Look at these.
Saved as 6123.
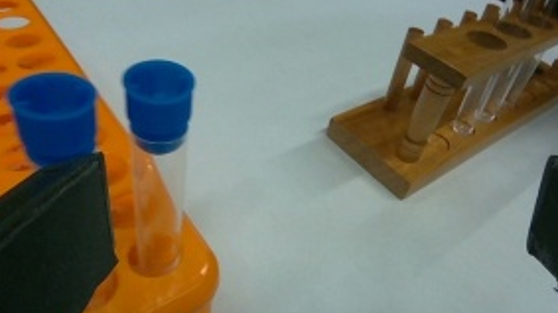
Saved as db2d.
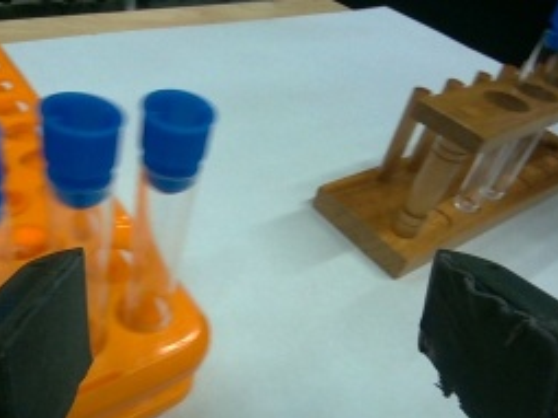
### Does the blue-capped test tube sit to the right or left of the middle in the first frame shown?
Left

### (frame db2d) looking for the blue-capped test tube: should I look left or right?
Left

